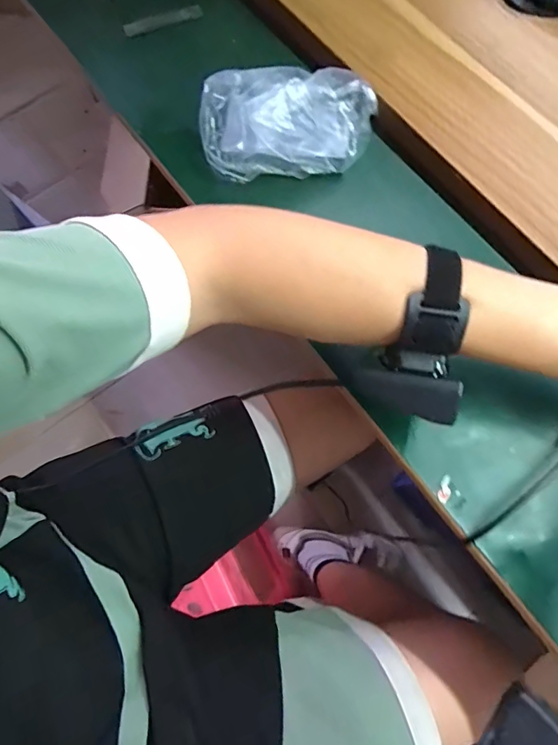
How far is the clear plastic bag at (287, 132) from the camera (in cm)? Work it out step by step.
Endpoints: (198, 126), (377, 112)
Real size ≈ 15.0 cm
Apparent size = √((377 - 198)² + (126 - 112)²) = 180 px
Focal length ≈ 470 px
Distance = focal length × real size / apparent size = 470 × 15.0 / 180 = 39.2 cm
